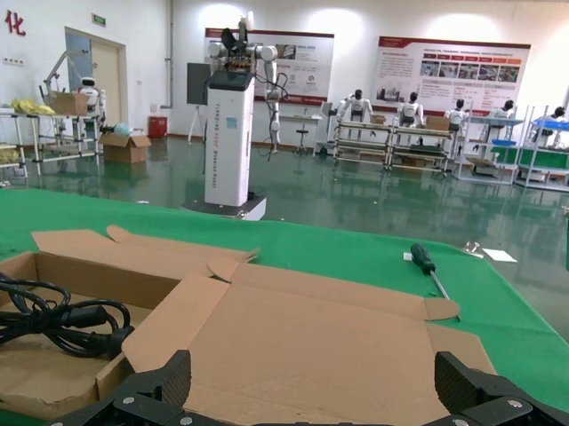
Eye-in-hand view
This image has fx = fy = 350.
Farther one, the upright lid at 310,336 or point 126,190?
point 126,190

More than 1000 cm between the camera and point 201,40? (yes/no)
no

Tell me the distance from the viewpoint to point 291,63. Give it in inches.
257.1 in

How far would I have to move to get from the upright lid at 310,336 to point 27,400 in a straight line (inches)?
9.4 in

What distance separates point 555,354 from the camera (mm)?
438 mm

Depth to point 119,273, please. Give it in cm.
45.6 cm

